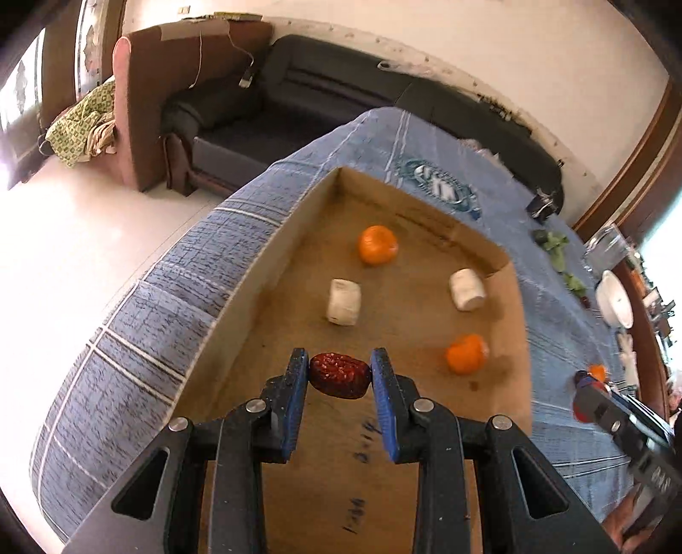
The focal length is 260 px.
(1) Can you see whether the wrinkled red date at (339,375) or the cardboard tray at (264,256) is farther from the camera?
Solution: The cardboard tray
(2) farther from camera: point (491,315) or point (321,335)?
Solution: Point (491,315)
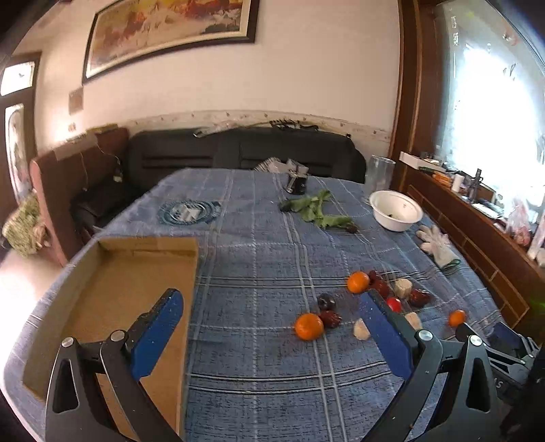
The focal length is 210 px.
(3) Can you see whether the orange at (309,326) or point (341,276) is farther from the camera?
Solution: Point (341,276)
(4) farther from camera: point (248,135) or the cardboard tray at (112,289)?
Solution: Point (248,135)
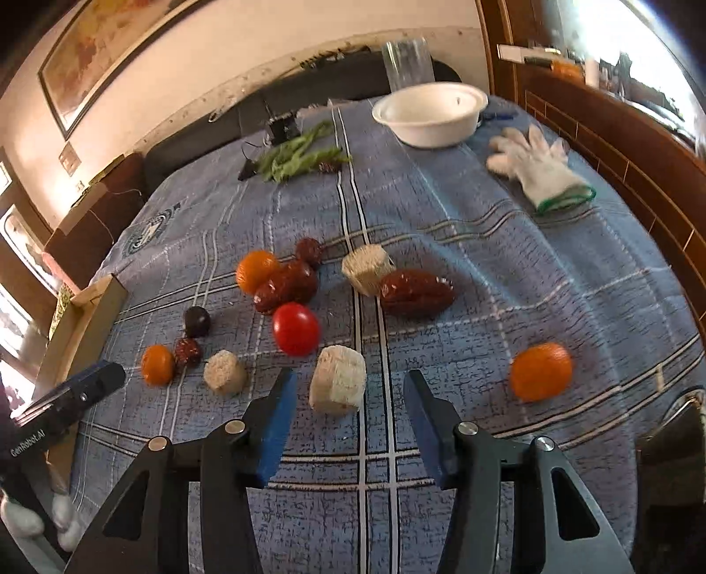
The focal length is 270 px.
(5) Can you see whether point (278,264) or the pale block at (338,385) is farther from the camera?
Solution: Point (278,264)
(6) farther from camera: point (299,356) or point (451,173)?
Solution: Point (451,173)
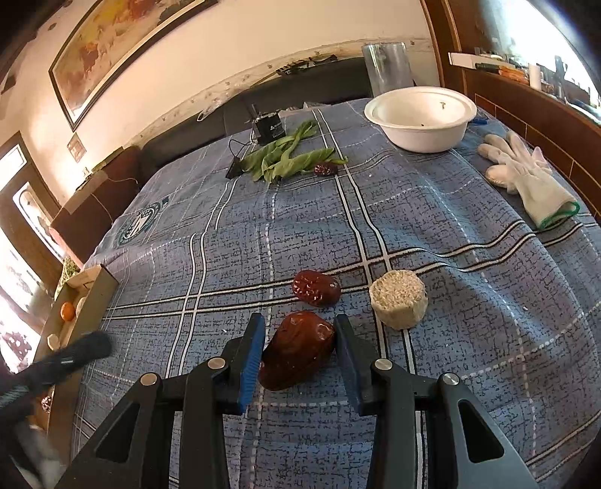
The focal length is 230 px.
(7) Can you see whether the round rice cake at (399,298) or point (137,280) is farther from the camera?
Solution: Point (137,280)
(8) farther from camera: the white bowl at (420,118) or the large red date at (298,350)?
Solution: The white bowl
